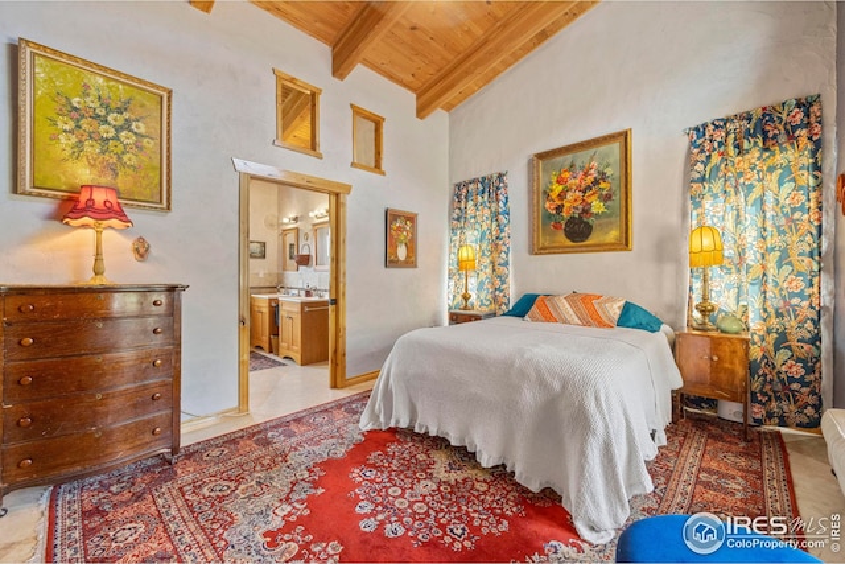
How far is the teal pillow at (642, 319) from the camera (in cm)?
288.5
